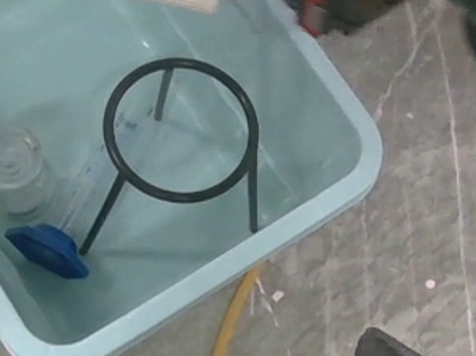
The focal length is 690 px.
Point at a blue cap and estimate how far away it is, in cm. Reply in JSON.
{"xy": [45, 245], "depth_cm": 41.8}
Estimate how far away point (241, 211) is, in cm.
48.8
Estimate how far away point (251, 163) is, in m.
0.364
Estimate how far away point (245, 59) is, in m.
0.417
